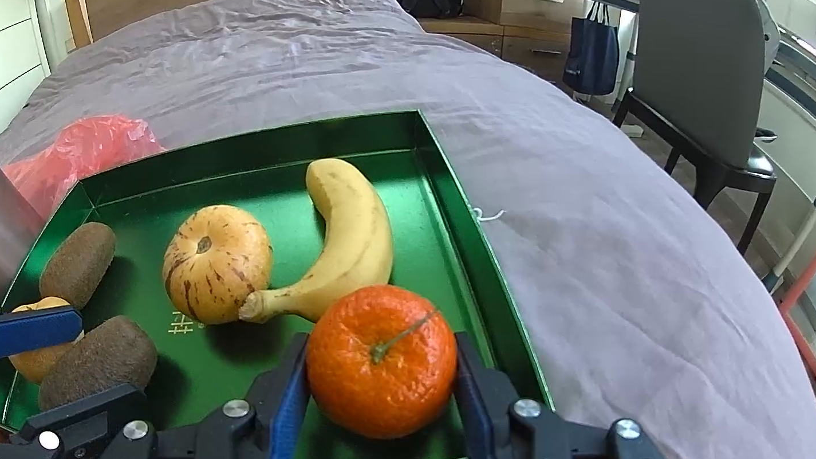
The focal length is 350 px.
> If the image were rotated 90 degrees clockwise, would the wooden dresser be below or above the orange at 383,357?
Below
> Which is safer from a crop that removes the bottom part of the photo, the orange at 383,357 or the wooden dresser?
The wooden dresser
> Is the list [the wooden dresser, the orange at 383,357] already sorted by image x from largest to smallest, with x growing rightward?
Yes
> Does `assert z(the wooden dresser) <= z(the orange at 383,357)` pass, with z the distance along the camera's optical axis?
No
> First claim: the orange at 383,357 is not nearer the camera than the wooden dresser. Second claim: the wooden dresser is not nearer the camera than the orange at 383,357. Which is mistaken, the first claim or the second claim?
The first claim
